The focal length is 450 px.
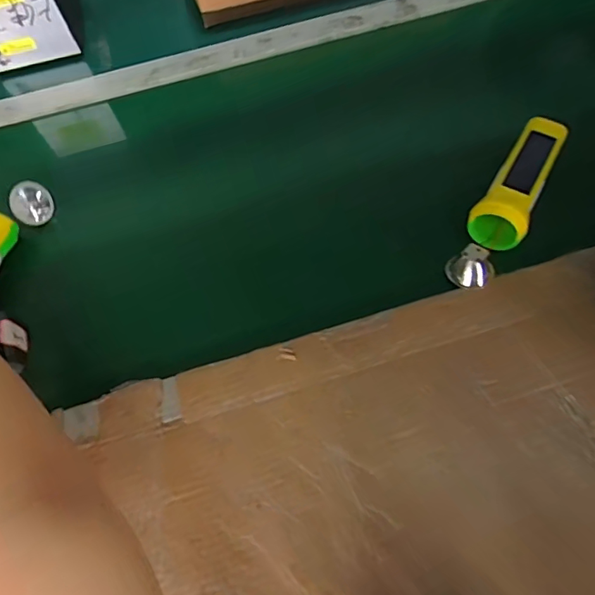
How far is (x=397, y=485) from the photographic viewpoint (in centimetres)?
36.5

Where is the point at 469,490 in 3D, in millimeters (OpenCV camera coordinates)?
(136, 153, 358)

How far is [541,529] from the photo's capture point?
34.7 centimetres

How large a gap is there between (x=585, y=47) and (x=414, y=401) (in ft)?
2.00

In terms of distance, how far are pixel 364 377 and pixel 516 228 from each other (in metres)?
0.20

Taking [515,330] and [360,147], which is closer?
[515,330]

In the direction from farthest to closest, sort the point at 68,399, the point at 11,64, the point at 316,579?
the point at 11,64 > the point at 68,399 > the point at 316,579

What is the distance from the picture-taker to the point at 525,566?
33.8 centimetres

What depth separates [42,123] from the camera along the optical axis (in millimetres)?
686

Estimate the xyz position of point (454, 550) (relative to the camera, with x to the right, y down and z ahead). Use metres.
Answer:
(0.119, 0.192, 0.342)

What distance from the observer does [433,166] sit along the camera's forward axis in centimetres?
59.2

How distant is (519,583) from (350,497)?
136 mm

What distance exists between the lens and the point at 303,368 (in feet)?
1.34

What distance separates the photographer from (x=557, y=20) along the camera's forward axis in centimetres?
74.7

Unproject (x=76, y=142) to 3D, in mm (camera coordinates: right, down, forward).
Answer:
(-354, -248, 722)

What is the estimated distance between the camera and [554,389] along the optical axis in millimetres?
387

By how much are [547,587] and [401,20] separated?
653mm

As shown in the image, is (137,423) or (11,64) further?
(11,64)

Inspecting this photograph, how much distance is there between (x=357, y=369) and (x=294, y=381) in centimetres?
5.9

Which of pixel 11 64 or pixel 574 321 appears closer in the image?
pixel 574 321

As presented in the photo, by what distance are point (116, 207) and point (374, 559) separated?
2.738 feet

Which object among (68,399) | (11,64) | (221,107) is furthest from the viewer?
(221,107)

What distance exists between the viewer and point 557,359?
0.40 metres
